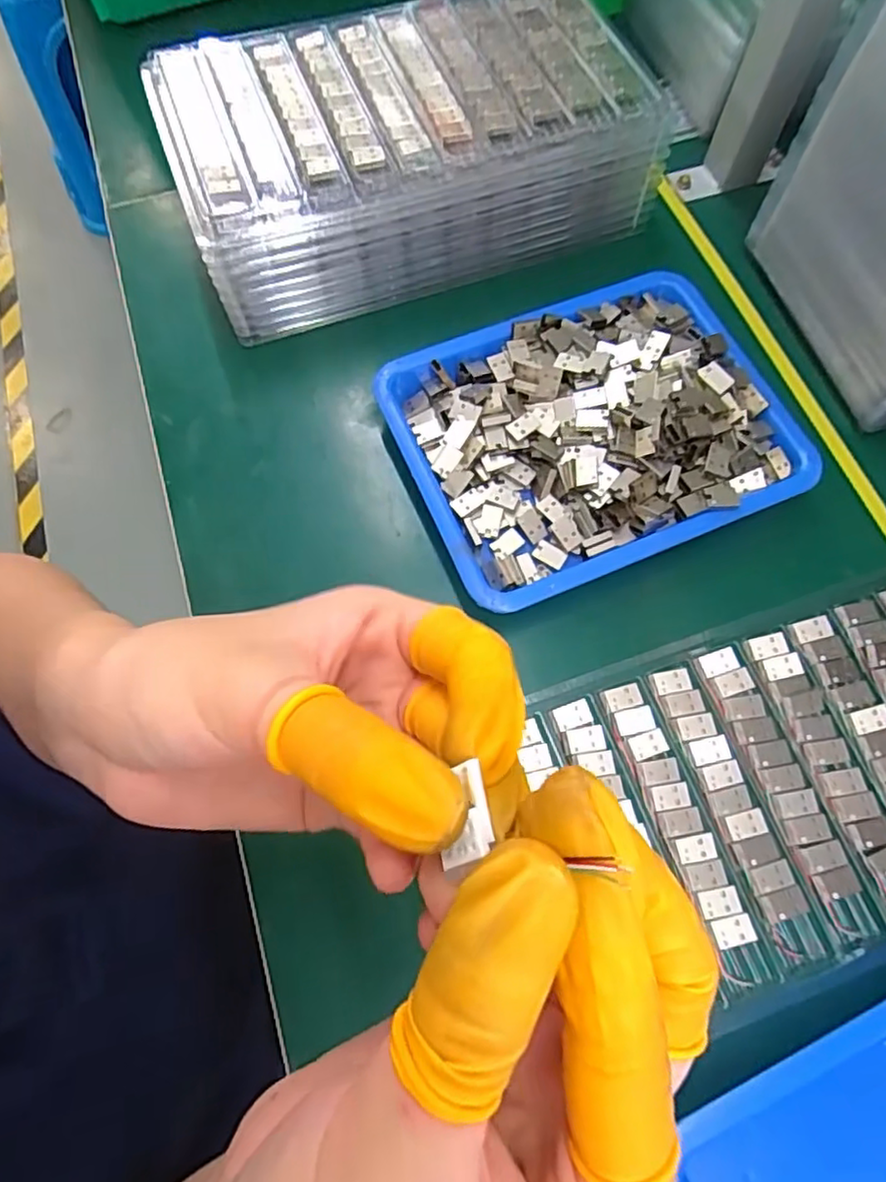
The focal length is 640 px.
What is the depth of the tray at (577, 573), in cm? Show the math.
Edge pixels: (422, 501), (751, 363)
True size ≈ 20.8 cm
Size in pixels = √((751 - 422)² + (501 - 363)²) = 357 px
Depth = focal length × true size / size in pixels = 640 × 20.8 / 357 = 37.3 cm
